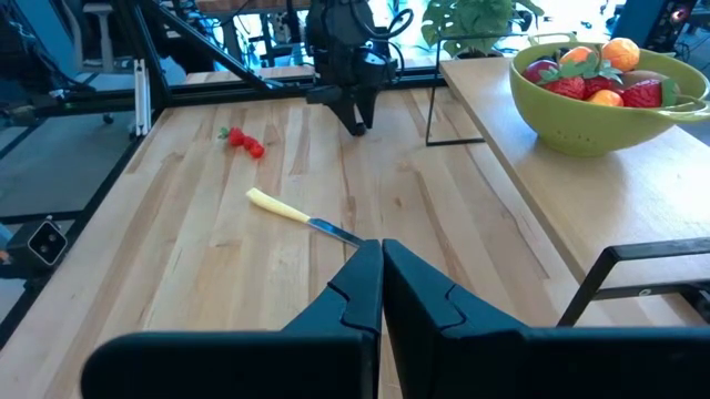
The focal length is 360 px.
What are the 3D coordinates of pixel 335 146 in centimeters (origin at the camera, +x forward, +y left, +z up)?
(63.2, 3.0, 9.0)

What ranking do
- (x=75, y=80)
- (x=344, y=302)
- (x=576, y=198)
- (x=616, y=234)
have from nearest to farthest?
1. (x=344, y=302)
2. (x=616, y=234)
3. (x=576, y=198)
4. (x=75, y=80)

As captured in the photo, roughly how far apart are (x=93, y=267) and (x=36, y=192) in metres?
0.273

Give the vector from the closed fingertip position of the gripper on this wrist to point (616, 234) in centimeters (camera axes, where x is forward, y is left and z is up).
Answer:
(15.8, -18.7, -0.9)

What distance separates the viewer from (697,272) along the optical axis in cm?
23.6

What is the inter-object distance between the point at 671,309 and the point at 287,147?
0.558 metres

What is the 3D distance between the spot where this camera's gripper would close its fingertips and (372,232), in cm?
36.6

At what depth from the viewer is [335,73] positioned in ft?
1.866

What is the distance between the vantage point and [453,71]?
500mm

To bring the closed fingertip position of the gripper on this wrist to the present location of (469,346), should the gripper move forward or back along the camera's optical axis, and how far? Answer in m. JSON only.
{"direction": "back", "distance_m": 0.058}

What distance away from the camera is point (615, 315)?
37.1 cm

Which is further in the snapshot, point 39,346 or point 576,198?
point 39,346

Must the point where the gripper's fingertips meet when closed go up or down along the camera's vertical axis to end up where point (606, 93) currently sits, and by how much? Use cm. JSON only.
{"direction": "up", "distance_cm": 10.1}

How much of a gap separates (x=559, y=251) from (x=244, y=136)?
52.5 centimetres

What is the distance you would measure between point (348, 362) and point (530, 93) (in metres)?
0.337

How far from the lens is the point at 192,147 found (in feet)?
2.122

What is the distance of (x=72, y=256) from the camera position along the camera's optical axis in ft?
1.514

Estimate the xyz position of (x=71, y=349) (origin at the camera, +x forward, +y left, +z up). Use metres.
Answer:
(0.365, 0.288, -0.155)

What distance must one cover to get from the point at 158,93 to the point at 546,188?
74.7 cm

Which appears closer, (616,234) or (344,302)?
(344,302)

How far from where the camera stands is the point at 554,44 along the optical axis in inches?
14.33

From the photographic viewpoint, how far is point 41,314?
0.398m

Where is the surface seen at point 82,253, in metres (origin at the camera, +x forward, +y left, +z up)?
(0.464, 0.351, -0.072)

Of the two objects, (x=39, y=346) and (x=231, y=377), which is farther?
(x=39, y=346)

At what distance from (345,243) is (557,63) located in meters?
0.299

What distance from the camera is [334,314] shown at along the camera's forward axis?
63 millimetres

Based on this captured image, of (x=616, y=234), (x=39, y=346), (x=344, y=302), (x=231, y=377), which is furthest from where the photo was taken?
(x=39, y=346)
